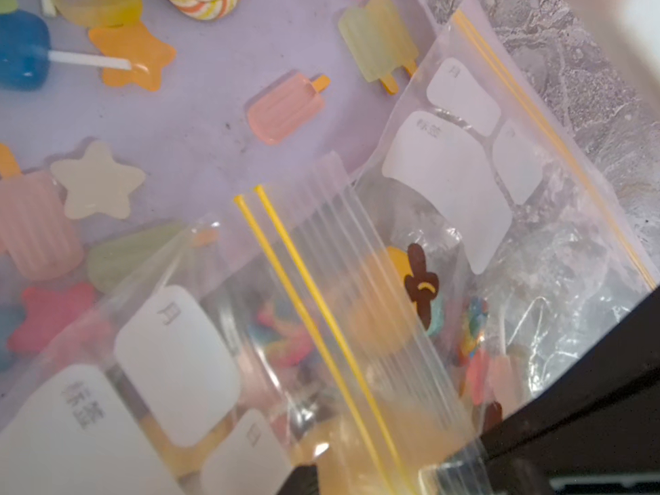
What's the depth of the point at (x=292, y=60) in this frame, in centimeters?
18 centimeters.

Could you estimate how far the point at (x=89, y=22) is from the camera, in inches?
6 inches.

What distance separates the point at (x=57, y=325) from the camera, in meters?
0.14 meters.

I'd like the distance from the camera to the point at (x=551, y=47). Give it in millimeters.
237 millimeters.

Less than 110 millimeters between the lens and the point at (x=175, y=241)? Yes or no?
No.

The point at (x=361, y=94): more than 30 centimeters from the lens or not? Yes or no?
No.

